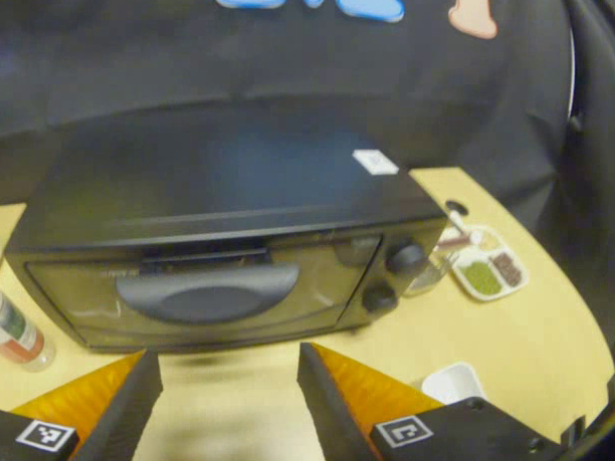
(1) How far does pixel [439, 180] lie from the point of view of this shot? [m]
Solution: 0.661 m
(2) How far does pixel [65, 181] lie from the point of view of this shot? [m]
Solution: 0.196 m
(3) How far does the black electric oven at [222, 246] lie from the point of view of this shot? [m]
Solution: 0.181 m
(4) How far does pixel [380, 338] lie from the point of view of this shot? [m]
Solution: 0.330 m
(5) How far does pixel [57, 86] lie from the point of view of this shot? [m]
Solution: 0.361 m
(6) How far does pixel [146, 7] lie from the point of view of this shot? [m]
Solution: 0.338 m
